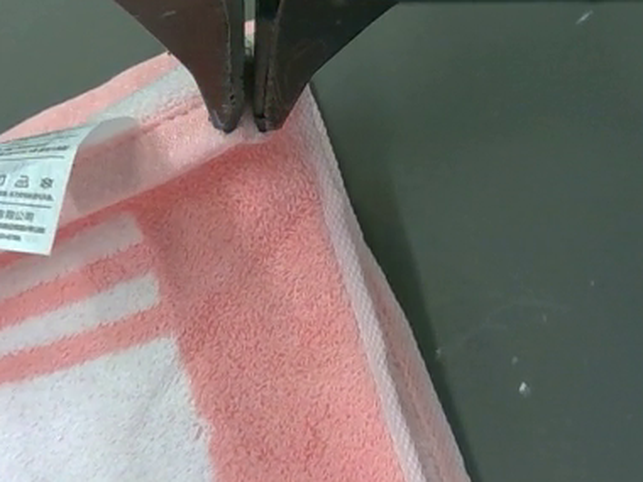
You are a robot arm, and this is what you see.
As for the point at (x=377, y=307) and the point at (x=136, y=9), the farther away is the point at (x=377, y=307).
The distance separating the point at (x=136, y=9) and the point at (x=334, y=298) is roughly 0.101 m.
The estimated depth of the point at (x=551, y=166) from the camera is 0.166 m.
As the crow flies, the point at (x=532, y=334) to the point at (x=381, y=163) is 0.057 m.
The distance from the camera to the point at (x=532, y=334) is 0.165 m.
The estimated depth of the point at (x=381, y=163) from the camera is 0.179 m.
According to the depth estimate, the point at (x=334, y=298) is 0.166 m from the camera.
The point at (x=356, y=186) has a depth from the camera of 0.181 m.
